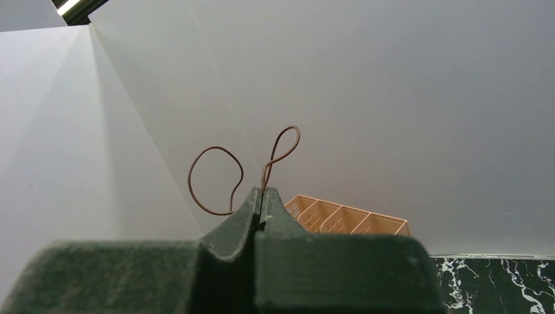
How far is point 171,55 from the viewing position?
861 millimetres

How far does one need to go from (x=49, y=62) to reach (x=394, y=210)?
3.515ft

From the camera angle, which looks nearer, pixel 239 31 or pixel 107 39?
pixel 239 31

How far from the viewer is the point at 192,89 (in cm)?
88.7

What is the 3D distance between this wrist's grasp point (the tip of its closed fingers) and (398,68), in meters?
0.601

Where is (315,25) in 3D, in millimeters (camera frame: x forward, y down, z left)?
(660, -314, -88)

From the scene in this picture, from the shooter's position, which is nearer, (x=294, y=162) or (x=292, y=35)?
(x=292, y=35)

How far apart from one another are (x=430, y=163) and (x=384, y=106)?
185mm

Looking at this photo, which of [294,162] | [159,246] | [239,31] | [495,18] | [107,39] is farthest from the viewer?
[107,39]

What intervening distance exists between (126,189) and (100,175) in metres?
0.095

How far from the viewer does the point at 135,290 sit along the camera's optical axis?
0.030 meters

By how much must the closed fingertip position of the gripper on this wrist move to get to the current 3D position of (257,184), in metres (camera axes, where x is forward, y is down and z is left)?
(0.814, 0.064, 0.062)

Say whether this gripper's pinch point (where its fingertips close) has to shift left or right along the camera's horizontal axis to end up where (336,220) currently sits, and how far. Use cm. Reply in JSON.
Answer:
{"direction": "right", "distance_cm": 14.3}

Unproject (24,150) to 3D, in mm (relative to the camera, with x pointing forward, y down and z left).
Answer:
(726, -26, 656)

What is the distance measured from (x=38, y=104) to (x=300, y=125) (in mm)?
720

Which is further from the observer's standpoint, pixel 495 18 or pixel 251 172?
pixel 251 172

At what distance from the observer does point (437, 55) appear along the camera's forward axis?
1.943 feet

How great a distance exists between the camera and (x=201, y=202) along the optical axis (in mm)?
1122

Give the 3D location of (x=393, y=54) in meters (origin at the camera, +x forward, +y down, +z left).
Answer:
(0.624, -0.233, -0.254)

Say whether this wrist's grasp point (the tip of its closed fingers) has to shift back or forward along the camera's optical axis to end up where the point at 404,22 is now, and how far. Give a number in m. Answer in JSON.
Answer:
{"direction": "forward", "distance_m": 0.439}

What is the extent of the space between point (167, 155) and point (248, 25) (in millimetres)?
589

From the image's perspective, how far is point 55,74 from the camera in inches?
31.98

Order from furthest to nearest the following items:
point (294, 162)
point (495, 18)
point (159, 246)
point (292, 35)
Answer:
point (294, 162) > point (292, 35) > point (495, 18) > point (159, 246)

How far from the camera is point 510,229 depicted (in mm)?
695

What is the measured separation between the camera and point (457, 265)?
73.1cm

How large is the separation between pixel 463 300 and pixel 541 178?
0.323 meters

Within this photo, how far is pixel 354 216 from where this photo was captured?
65.6 cm
